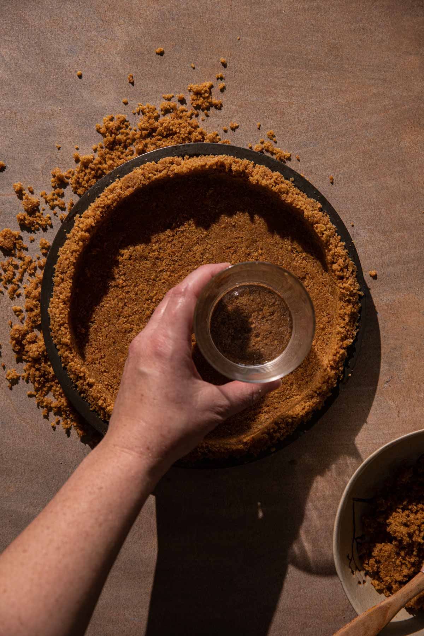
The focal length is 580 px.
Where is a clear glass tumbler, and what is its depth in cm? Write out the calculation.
Location: (292, 302)
Endpoints: (227, 268), (287, 374)
Size in pixels = √((287 - 227)² + (374 - 268)²) = 122 px
True size ≈ 8.3 cm
Depth = focal length · true size / size in pixels = 580 · 8.3 / 122 = 39.5 cm
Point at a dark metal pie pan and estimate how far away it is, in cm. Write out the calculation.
Location: (193, 151)
Endpoints: (43, 283), (361, 268)
Size in pixels = √((361 - 43)² + (283 - 268)²) = 318 px
True size ≈ 23.2 cm
Depth = focal length · true size / size in pixels = 580 · 23.2 / 318 = 42.3 cm
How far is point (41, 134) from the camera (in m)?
0.453
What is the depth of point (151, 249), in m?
0.426
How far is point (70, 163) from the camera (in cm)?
45.3
